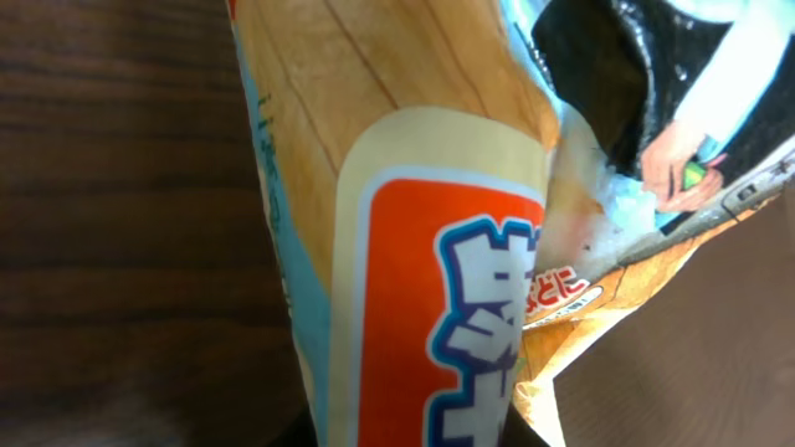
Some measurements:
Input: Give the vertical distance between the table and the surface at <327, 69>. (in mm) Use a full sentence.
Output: The surface at <327, 69> is 79 mm above the table.
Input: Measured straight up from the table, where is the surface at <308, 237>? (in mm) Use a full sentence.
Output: Relative to the table, the height of the surface at <308, 237> is 72 mm.
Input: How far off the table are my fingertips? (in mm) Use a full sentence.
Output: The fingertips are 52 mm off the table.
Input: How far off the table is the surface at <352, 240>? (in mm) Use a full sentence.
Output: Measured up from the table, the surface at <352, 240> is at 79 mm.
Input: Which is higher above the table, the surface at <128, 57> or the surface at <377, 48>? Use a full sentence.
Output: Of the surface at <128, 57> and the surface at <377, 48>, the surface at <377, 48> is higher.
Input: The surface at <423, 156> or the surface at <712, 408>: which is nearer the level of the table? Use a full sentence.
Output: Of the surface at <423, 156> and the surface at <712, 408>, the surface at <712, 408> is lower.
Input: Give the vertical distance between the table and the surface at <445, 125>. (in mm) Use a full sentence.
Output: Relative to the table, the height of the surface at <445, 125> is 90 mm.
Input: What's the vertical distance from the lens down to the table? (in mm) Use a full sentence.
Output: The camera is 133 mm above the table.
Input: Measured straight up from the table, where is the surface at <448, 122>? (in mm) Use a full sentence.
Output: Measured up from the table, the surface at <448, 122> is at 90 mm.
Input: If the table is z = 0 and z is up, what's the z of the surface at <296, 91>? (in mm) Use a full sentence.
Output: The surface at <296, 91> is 74 mm above the table.
